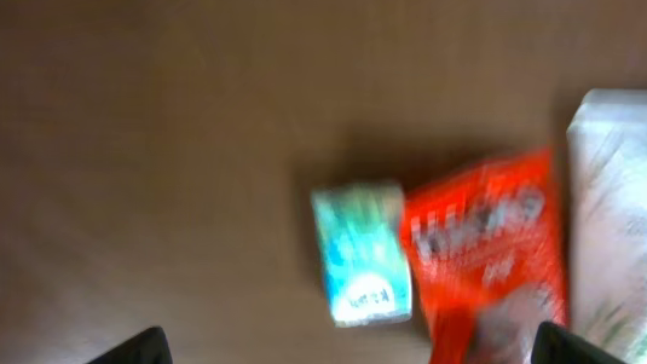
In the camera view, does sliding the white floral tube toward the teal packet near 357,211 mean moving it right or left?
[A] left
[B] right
[A] left
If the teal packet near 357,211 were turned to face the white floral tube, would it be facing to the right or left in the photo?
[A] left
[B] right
[B] right
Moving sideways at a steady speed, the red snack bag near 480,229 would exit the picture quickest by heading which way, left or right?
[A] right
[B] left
[A] right
